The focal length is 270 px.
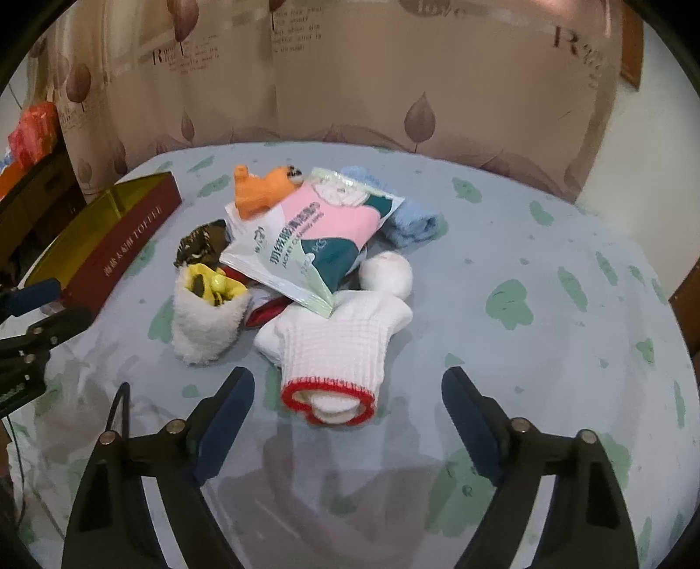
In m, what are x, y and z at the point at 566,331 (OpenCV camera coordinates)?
(0.199, 0.032, 0.186)

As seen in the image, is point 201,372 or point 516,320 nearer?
point 201,372

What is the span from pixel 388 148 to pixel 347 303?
372 mm

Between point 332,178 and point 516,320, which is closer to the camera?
point 516,320

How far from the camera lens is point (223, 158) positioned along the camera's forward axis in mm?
418

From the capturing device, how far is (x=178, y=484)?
45mm

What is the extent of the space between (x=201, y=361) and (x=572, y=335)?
306mm

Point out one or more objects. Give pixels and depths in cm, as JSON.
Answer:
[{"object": "pink-and-green wipes pack", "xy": [315, 237], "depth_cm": 17.3}, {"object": "red cuff", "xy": [337, 346], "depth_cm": 13.6}, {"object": "blue cloth", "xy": [409, 219], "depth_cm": 22.3}, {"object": "orange toy", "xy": [262, 188], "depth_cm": 22.6}, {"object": "fluffy white sock", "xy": [205, 322], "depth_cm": 14.5}]

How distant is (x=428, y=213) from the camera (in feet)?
0.757

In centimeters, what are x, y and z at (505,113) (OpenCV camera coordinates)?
(24.2, -28.2, 29.1)

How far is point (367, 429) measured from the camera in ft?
0.472

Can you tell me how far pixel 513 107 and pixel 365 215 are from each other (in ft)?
1.110

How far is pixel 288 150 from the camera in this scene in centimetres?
41.4

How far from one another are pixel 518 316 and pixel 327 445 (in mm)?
182

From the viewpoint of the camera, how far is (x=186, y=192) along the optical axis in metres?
0.338

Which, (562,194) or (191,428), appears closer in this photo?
(191,428)

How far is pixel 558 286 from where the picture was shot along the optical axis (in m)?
0.221

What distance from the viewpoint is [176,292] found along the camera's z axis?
14.8 centimetres
